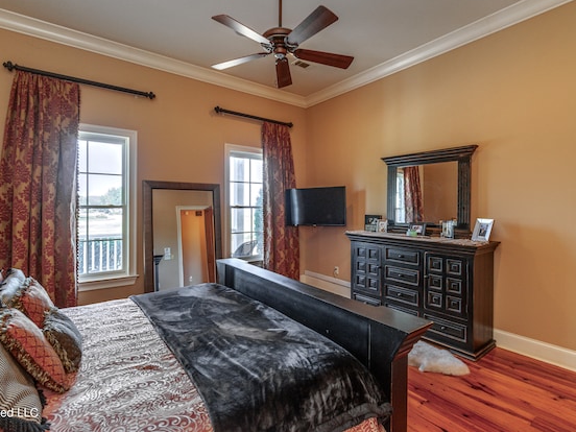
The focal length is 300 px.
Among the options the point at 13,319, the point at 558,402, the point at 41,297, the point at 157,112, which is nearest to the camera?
the point at 13,319

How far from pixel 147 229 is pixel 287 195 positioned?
2.14m

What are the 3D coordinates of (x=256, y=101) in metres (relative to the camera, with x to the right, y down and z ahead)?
(-0.50, -1.78, 4.63)

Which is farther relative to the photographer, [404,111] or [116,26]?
[404,111]

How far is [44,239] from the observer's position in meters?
2.90

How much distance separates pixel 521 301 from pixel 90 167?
473 centimetres

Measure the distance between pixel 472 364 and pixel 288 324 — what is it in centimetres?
202

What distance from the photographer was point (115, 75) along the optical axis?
3.46 m

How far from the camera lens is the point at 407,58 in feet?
12.1

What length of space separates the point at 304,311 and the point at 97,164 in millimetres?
3016

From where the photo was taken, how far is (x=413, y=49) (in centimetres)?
356

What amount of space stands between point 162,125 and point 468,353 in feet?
13.8

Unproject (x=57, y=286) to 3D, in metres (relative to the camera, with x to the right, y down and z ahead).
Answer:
(-2.36, 0.72, 3.03)

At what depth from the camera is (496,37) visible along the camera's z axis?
3010 millimetres

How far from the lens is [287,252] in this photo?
15.9 ft

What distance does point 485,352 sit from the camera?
291 centimetres

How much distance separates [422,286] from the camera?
3.19 m

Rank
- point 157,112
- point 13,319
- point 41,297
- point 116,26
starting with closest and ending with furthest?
point 13,319, point 41,297, point 116,26, point 157,112

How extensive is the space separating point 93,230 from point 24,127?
1199 mm

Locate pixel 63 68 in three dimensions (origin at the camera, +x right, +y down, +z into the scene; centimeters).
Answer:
(-240, -158, 315)

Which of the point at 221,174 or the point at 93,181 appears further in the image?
the point at 221,174

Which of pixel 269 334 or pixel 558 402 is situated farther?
pixel 558 402

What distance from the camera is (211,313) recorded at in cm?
201
